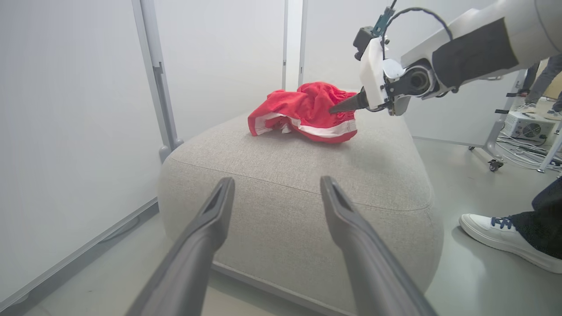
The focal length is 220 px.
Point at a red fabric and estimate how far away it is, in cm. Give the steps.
Location: (303, 105)
Endpoints: (259, 106), (353, 115)
Apparent size = sqrt((353 - 259)**2 + (115 - 106)**2) = 94 px
Actual size ~ 18.0 cm
Distance from the camera = focal length * actual size / apparent size = 220 * 18.0 / 94 = 42.1 cm
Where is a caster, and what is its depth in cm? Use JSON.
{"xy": [496, 163], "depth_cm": 101.5}
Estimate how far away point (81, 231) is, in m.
0.522
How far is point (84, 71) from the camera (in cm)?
47.0
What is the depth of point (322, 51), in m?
1.308
